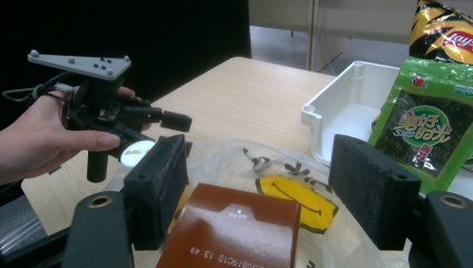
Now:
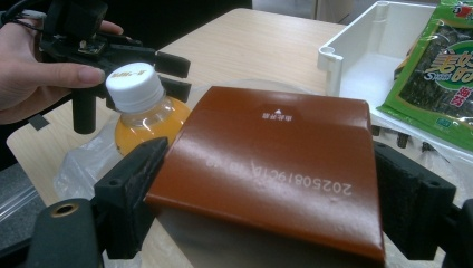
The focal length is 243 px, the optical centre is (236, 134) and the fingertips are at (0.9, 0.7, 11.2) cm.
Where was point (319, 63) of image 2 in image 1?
[302, 119]
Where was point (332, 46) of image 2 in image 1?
[314, 105]
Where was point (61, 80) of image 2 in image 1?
[84, 146]
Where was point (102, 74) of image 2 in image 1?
[117, 140]
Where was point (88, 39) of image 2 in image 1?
[107, 107]
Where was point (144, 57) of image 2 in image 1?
[152, 115]
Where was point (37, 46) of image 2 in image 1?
[64, 114]
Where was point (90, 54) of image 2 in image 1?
[108, 120]
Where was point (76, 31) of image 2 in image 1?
[98, 104]
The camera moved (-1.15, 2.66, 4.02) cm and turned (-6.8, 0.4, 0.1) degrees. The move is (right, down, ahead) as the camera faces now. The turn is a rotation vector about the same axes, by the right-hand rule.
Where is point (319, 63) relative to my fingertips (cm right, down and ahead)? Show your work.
Same point in image 1: (302, 119)
Lens distortion: small
With the camera's turn undone = (302, 119) rotated by (6.8, -0.4, -0.1) degrees = (301, 90)
Disparity in y = 90 - 63 = 27 px
Pixels from centre = 90 - 134 = -44 px
Depth = (focal length * move down - pixels from centre * move ahead) / disparity = (243 * 2.66 - (-44) * 4.02) / 27 = (646.38 - (-176.88)) / 27 = 823.26 / 27 = 30.5 cm
Right of the camera = (x - centre x) * depth / focal length = (319 - 236) * 30.5 / 243 = 10.4 cm
Down from the camera = (y - centre y) * depth / focal length = (63 - 134) * 30.5 / 243 = -8.9 cm
Offset = (right, down, depth) - fingertips = (10.4, -8.9, 30.5) - (0.9, 0.7, 11.2) = (9.5, -9.6, 19.3) cm
Would the fingertips close on that exact spot? no
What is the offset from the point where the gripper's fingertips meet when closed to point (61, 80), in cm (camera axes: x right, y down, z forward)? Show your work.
Same point in image 1: (84, 146)
Lens distortion: small
With the camera's turn undone = (84, 146) rotated by (6.8, -0.4, -0.1) degrees = (81, 117)
Disparity in y = 117 - 80 = 37 px
Pixels from centre = 117 - 134 = -17 px
Depth = (focal length * move down - pixels from centre * move ahead) / disparity = (243 * 2.66 - (-17) * 4.02) / 37 = (646.38 - (-68.34)) / 37 = 714.72 / 37 = 19.3 cm
Right of the camera = (x - centre x) * depth / focal length = (61 - 236) * 19.3 / 243 = -13.9 cm
Down from the camera = (y - centre y) * depth / focal length = (80 - 134) * 19.3 / 243 = -4.3 cm
Offset = (right, down, depth) - fingertips = (-13.9, -4.3, 19.3) - (0.9, 0.7, 11.2) = (-14.8, -5.0, 8.1) cm
Would the fingertips close on that exact spot? no
